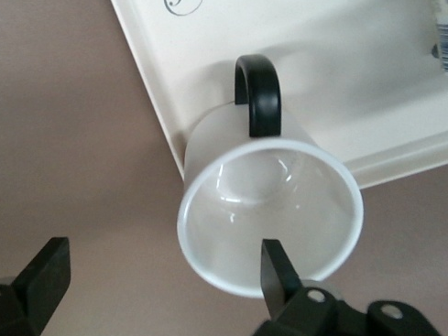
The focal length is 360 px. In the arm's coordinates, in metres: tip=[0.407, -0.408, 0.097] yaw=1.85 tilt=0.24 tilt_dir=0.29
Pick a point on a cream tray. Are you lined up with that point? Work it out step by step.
Cream tray: pixel (349, 13)
Going straight down, the gripper lands at: (172, 162)
Gap right in the image ≈ 0.117 m
Gap up in the image ≈ 0.105 m
Image right, in the arm's axes = (cos(yaw), sin(yaw)) = (cos(1.85), sin(1.85)) = (-0.276, 0.961)
Image up, in the arm's axes = (-sin(yaw), cos(yaw)) = (-0.961, -0.276)
Move = gap right × image right + gap up × image up = 0.117 × (-0.276, 0.961) + 0.105 × (-0.961, -0.276) = (-0.133, 0.083) m
Target = tip + move = (0.407, -0.408) + (-0.133, 0.083) = (0.274, -0.325) m
Distance to move = √((-0.133)² + 0.083²) = 0.157 m
Lined up (within 0.02 m)? 0.157 ≥ 0.02, so no
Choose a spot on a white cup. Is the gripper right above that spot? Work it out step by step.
White cup: pixel (272, 214)
Going straight down, the gripper lands at: (172, 162)
Gap right in the image ≈ 0.073 m
Gap up in the image ≈ -0.036 m
Image right, in the arm's axes = (cos(yaw), sin(yaw)) = (cos(1.85), sin(1.85)) = (-0.276, 0.961)
Image up, in the arm's axes = (-sin(yaw), cos(yaw)) = (-0.961, -0.276)
Move = gap right × image right + gap up × image up = 0.073 × (-0.276, 0.961) + (-0.036) × (-0.961, -0.276) = (0.014, 0.080) m
Target = tip + move = (0.407, -0.408) + (0.014, 0.080) = (0.421, -0.328) m
Distance to move = √(0.014² + 0.080²) = 0.081 m
Lined up (within 0.02 m)? 0.081 ≥ 0.02, so no
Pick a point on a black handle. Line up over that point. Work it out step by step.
Black handle: pixel (257, 95)
Going straight down, the gripper lands at: (172, 162)
Gap right in the image ≈ 0.047 m
Gap up in the image ≈ 0.069 m
Image right, in the arm's axes = (cos(yaw), sin(yaw)) = (cos(1.85), sin(1.85)) = (-0.276, 0.961)
Image up, in the arm's axes = (-sin(yaw), cos(yaw)) = (-0.961, -0.276)
Move = gap right × image right + gap up × image up = 0.047 × (-0.276, 0.961) + 0.069 × (-0.961, -0.276) = (-0.079, 0.026) m
Target = tip + move = (0.407, -0.408) + (-0.079, 0.026) = (0.328, -0.382) m
Distance to move = √((-0.079)² + 0.026²) = 0.083 m
Lined up already (within 0.02 m)? 0.083 ≥ 0.02, so no
